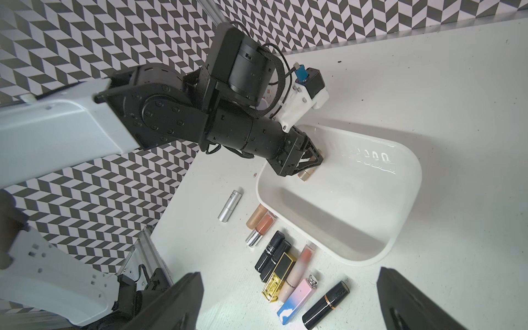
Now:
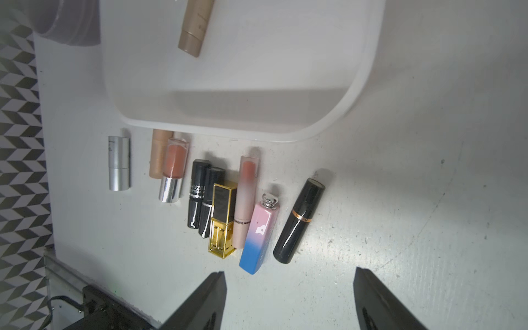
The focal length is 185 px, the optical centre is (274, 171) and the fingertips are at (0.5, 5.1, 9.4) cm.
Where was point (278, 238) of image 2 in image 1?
[308, 309]
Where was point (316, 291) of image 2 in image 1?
out of view
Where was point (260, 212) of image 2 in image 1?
[304, 285]
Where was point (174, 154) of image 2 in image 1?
[266, 221]
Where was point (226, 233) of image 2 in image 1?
[277, 286]
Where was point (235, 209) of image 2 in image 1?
[289, 274]
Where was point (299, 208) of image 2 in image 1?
[329, 296]
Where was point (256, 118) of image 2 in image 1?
[322, 227]
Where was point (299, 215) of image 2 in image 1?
[329, 301]
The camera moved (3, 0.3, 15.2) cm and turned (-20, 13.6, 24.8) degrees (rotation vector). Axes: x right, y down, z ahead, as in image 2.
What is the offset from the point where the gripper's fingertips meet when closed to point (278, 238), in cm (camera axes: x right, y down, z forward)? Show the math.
In image 1: (308, 309)
Lens distortion: small, but non-square pixels can throw off triangulation
Depth ≈ 17.9 cm
Right of the camera ≈ 0.3 cm
Down from the camera ≈ 6.1 cm
Offset = (right, down, depth) − fingertips = (0.3, 6.1, 17.9) − (0.5, 5.1, 9.4) = (-0.2, 1.0, 8.5) cm
If I closed now, would that point be between the fingertips? no
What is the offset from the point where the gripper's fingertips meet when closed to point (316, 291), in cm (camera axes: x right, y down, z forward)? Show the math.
In image 1: out of view, so can't triangulate
Depth ≈ 18.3 cm
Right of the camera ≈ 4.0 cm
Down from the camera ≈ 11.1 cm
Offset = (right, down, depth) − fingertips = (4.0, 11.1, 18.3) − (0.5, 5.1, 9.4) = (3.5, 6.0, 8.9) cm
If I closed now, would that point be between the fingertips? no
